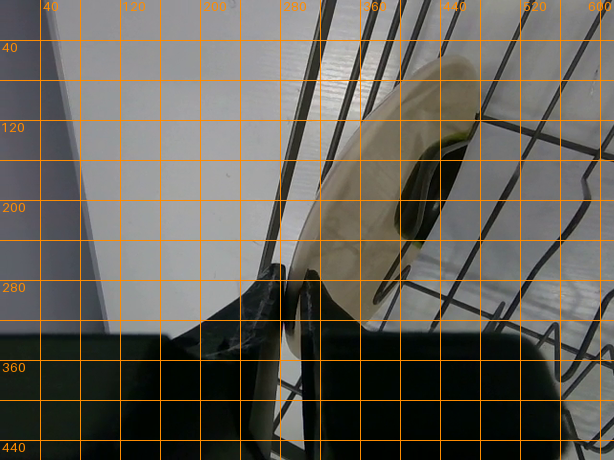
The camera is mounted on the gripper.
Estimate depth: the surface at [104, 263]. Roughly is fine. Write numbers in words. thirty-seven centimetres
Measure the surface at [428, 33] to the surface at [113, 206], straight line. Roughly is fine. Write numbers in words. twenty-nine centimetres
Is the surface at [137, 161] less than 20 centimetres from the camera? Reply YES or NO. NO
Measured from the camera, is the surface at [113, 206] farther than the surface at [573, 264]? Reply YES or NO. YES
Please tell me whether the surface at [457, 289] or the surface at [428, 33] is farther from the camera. the surface at [457, 289]
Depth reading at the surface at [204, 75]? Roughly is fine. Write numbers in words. twenty-six centimetres
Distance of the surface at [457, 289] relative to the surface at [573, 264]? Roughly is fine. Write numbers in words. seven centimetres
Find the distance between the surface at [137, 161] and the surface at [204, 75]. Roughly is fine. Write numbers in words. ten centimetres
